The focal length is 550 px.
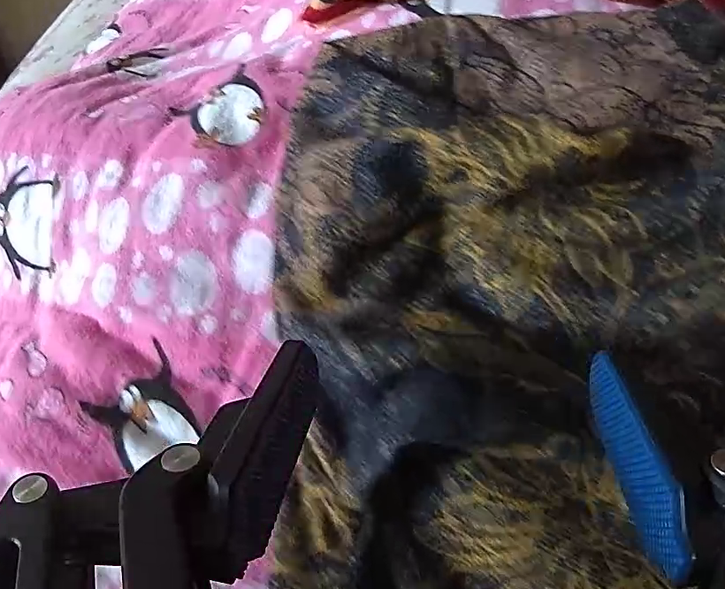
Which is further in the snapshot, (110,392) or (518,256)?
(110,392)

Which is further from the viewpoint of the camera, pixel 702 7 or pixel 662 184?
pixel 702 7

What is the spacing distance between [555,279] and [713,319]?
0.052 meters

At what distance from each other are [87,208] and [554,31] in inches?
8.29

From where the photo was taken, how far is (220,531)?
0.069 m

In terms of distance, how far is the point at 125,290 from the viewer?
0.196m

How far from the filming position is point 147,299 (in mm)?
194

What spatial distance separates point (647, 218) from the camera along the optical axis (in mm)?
144

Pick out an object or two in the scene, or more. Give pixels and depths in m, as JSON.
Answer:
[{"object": "pink penguin blanket", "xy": [106, 213], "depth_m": 0.206}, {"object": "dark patterned garment", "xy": [681, 213], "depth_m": 0.143}]

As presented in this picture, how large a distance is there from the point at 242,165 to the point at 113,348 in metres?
0.086

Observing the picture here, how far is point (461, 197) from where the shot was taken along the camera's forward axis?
0.509ft

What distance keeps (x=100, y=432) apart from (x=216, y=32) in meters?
0.265

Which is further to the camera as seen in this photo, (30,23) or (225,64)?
(30,23)

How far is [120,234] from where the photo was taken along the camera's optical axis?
0.660 feet

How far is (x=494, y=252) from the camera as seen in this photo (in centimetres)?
15.2

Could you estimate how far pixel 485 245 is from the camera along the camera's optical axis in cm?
15.3

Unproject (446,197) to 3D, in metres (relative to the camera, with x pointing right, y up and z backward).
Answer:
(0.025, 0.028, -0.157)

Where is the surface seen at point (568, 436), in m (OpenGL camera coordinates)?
(0.058, -0.042, -0.146)
